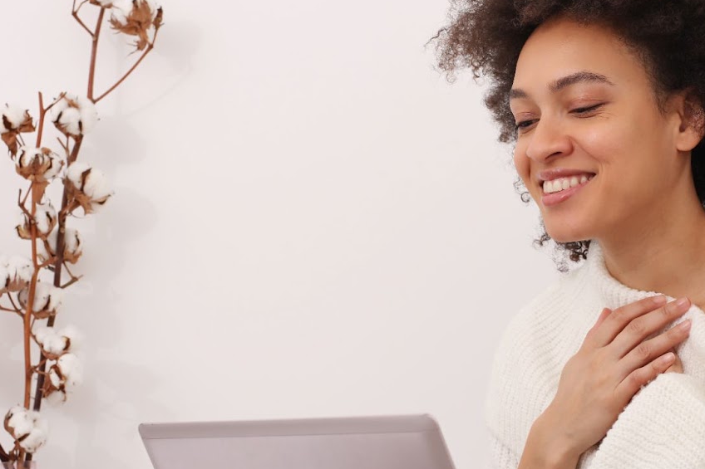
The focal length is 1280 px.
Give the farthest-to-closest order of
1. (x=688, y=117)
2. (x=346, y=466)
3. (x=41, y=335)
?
(x=41, y=335)
(x=688, y=117)
(x=346, y=466)

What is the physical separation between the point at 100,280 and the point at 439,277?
558mm

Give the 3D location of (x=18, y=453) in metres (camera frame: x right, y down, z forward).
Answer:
(-0.48, 0.32, 1.84)

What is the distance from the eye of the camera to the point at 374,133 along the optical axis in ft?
7.07

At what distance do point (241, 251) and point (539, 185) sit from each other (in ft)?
2.42

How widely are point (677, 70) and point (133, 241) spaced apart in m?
0.96

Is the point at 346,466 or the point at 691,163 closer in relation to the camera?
the point at 346,466

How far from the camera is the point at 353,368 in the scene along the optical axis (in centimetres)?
211

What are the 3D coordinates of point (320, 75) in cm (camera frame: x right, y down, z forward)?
(-5, -26, 215)

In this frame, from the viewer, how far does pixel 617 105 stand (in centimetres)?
142

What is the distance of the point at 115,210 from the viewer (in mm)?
2063

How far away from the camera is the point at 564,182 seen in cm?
144

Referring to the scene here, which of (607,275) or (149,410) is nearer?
(607,275)

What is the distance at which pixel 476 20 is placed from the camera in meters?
1.61

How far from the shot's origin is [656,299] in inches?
55.6

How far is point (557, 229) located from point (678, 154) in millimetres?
170

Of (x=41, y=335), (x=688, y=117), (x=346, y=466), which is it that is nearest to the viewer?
(x=346, y=466)

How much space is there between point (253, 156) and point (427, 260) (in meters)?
0.34

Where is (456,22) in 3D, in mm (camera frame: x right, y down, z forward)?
(133, -273, 1662)

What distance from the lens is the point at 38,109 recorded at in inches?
80.8

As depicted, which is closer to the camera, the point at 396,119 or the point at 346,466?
the point at 346,466

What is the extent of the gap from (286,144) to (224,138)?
0.10 m

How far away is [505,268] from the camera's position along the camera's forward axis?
2.18m
